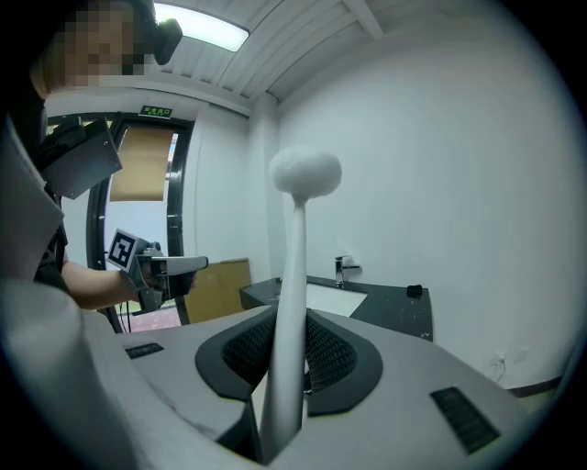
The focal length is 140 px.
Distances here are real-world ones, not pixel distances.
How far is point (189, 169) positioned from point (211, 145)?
38.0 cm

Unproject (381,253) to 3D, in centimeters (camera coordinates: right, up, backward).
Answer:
(54.7, -12.4, -78.2)

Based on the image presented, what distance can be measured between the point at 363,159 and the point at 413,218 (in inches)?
20.03

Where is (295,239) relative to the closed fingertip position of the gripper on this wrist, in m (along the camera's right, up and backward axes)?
(0.009, 0.048, -0.035)

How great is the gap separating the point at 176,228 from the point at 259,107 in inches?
67.06

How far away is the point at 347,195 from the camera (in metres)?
0.933

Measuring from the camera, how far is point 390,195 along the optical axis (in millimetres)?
739

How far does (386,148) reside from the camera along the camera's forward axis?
72.6 cm

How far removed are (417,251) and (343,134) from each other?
97.9 cm

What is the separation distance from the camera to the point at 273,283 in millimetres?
1038

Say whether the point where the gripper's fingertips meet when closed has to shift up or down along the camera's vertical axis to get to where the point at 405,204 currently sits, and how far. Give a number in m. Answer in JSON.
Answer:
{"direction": "up", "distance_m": 0.230}

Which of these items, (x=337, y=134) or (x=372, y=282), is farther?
(x=337, y=134)

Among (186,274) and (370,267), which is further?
(370,267)

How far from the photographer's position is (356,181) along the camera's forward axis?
2.898 feet

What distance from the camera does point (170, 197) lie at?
115.9 cm

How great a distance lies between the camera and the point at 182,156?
122.9cm

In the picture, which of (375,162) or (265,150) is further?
(265,150)

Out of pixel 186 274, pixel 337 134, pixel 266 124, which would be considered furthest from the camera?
pixel 266 124

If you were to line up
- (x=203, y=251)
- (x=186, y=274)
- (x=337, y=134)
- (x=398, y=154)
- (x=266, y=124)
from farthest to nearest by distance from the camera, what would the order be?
1. (x=266, y=124)
2. (x=203, y=251)
3. (x=337, y=134)
4. (x=398, y=154)
5. (x=186, y=274)

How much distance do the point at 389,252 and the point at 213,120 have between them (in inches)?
84.20

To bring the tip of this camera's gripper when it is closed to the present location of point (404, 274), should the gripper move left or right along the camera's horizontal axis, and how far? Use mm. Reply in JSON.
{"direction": "right", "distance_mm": 666}

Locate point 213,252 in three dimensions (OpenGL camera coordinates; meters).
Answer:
(-0.763, -0.178, -1.197)

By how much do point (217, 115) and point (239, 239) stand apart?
153.3cm

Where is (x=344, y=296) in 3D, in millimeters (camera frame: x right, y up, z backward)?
(285, -354, -717)

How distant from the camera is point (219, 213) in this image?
1267mm

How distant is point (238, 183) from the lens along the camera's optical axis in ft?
4.635

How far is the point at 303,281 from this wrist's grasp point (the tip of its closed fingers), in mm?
21
